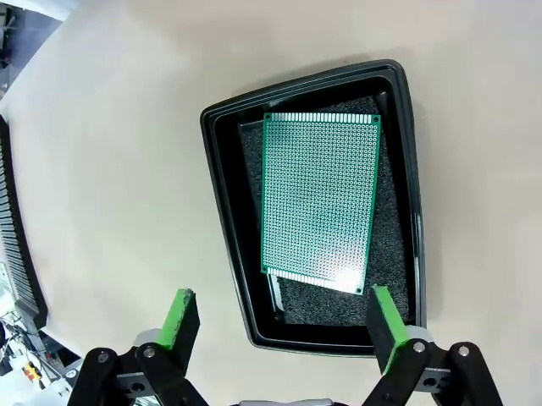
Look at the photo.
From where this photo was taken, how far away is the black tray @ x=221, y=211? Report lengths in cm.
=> Roughly 21.7 centimeters.
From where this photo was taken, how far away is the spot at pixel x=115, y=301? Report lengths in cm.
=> Roughly 37.4 centimeters.
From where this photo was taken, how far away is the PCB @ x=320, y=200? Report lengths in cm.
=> Roughly 19.9 centimeters.
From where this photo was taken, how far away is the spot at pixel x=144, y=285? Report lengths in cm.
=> Roughly 33.2 centimeters.
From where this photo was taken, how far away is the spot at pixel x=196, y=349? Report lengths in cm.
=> Roughly 32.0 centimeters.
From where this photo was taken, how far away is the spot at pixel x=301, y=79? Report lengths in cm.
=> Roughly 17.0 centimeters.
